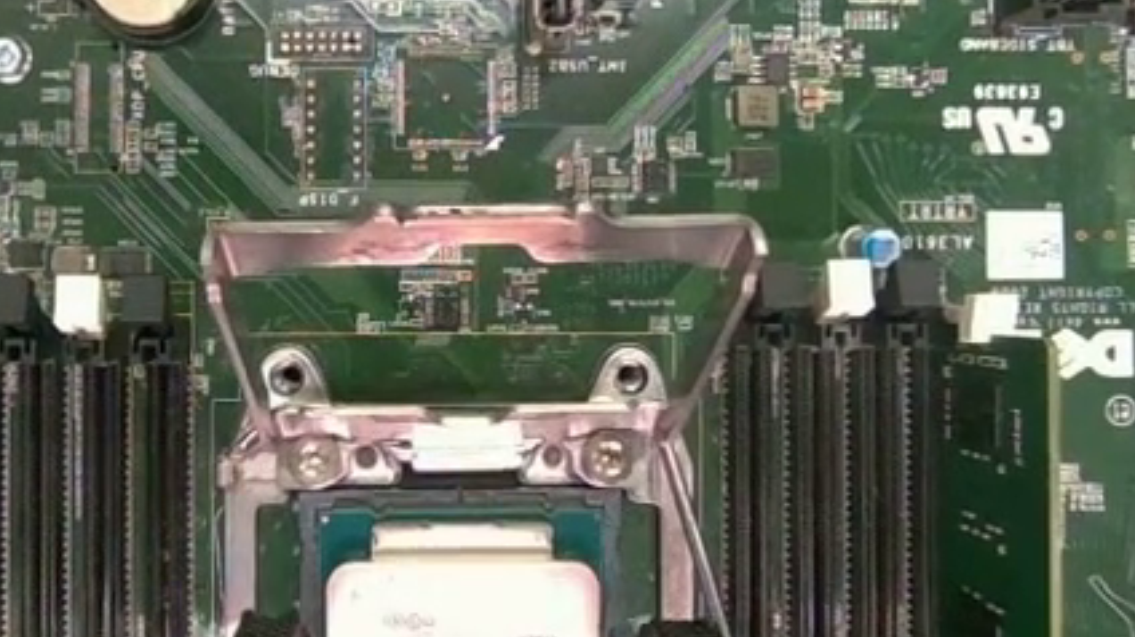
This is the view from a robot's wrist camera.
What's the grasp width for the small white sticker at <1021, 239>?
0.013 meters
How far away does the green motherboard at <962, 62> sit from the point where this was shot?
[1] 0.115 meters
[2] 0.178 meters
[2]
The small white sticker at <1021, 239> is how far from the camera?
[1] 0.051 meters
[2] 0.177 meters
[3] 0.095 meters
[2]
